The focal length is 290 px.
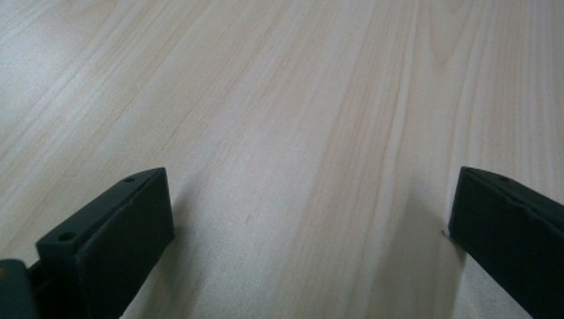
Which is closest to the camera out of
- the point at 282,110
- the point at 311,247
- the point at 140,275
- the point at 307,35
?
the point at 140,275

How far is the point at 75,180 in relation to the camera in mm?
105

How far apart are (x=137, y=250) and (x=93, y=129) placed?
7.1 cm

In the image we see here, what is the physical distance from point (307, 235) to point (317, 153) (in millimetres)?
32

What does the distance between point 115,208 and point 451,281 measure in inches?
3.90

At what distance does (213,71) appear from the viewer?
13.0 cm

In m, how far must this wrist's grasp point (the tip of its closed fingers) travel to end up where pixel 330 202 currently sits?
0.015

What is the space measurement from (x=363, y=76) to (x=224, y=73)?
0.206ft

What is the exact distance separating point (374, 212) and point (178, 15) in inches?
5.28

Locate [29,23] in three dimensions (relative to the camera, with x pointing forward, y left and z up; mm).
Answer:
(143, 126, 68)

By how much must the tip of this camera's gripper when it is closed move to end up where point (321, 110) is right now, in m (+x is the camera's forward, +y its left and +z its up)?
(0.007, -0.007, 0.028)

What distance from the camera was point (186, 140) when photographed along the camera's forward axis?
0.114 m

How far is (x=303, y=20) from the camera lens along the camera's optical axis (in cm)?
14.6

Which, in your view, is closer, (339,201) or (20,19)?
(339,201)

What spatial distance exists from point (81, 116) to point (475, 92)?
0.552 feet

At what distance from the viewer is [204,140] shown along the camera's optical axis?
0.114 meters

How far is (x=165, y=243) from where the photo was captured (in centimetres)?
8.6

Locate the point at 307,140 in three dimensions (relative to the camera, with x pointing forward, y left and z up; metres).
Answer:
(0.114, -0.010, 0.008)

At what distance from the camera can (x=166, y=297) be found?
0.089 metres

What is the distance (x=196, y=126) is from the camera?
0.383ft

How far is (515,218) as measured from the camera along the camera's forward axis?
2.63 inches

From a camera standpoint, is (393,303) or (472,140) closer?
(393,303)

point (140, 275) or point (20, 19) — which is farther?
point (20, 19)

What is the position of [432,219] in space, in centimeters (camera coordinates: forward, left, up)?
(10.0, -5.3, -2.1)

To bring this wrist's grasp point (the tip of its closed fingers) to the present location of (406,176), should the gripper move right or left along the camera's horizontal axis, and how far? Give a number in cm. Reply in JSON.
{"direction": "right", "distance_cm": 3.7}

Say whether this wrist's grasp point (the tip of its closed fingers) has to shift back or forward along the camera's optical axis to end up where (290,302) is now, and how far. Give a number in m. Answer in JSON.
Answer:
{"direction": "back", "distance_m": 0.025}

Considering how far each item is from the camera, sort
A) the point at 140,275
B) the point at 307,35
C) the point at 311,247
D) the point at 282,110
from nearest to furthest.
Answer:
the point at 140,275
the point at 311,247
the point at 282,110
the point at 307,35
